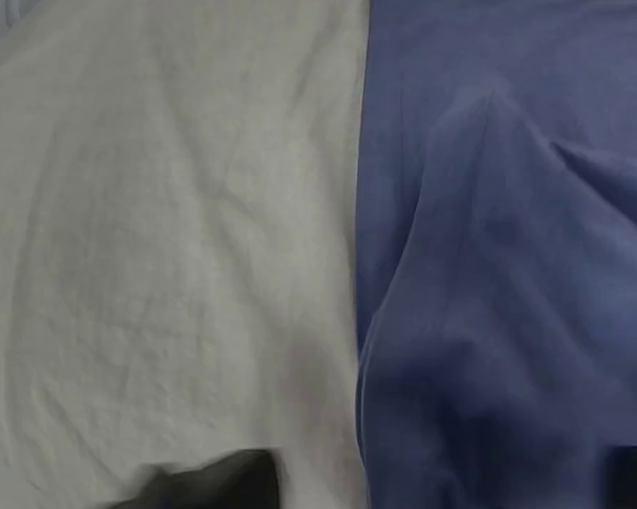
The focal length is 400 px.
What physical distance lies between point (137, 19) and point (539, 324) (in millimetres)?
434

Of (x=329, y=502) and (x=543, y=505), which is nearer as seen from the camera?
(x=543, y=505)

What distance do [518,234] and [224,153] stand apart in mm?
154

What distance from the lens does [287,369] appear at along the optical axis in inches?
5.98

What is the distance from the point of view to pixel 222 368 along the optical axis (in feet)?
0.53

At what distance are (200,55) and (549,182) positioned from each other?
0.25 m

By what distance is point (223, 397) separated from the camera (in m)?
0.16

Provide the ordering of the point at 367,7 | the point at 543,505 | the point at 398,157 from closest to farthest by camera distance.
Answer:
the point at 543,505, the point at 398,157, the point at 367,7

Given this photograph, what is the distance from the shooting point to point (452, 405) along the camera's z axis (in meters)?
0.12

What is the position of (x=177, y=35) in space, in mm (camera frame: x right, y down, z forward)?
(-127, -175, 297)

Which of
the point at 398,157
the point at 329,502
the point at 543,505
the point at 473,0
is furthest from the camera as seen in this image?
the point at 473,0

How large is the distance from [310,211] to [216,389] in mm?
85

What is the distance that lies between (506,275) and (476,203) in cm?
3.1

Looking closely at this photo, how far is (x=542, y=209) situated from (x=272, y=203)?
117 millimetres

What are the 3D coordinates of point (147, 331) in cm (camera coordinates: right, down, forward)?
(-8.3, 3.5, 18.2)

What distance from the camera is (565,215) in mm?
128

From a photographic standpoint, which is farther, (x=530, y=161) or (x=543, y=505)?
(x=530, y=161)

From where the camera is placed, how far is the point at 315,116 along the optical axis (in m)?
0.20

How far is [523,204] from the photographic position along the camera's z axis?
134mm

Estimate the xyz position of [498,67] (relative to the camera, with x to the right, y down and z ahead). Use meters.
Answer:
(0.090, -0.103, 0.186)

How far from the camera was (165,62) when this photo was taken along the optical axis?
28.2 cm

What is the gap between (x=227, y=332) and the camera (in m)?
0.17
